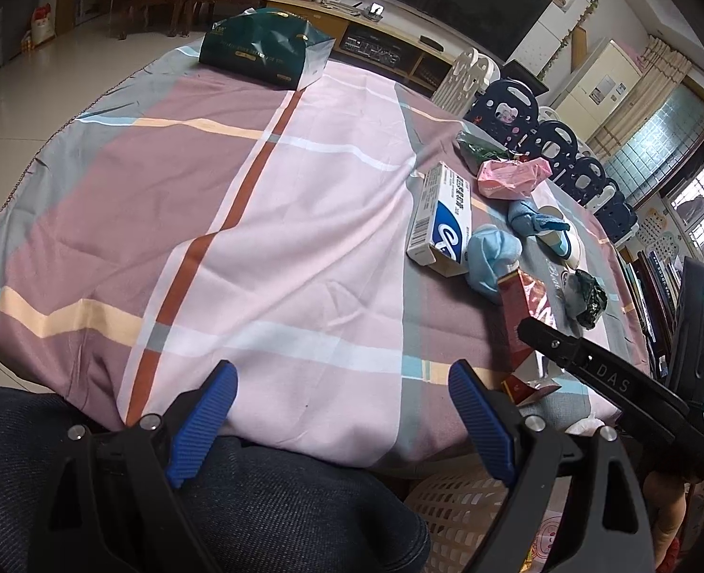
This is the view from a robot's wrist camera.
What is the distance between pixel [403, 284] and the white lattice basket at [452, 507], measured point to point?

266 mm

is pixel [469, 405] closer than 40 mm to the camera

No

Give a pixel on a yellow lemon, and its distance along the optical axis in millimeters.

No yellow lemon visible

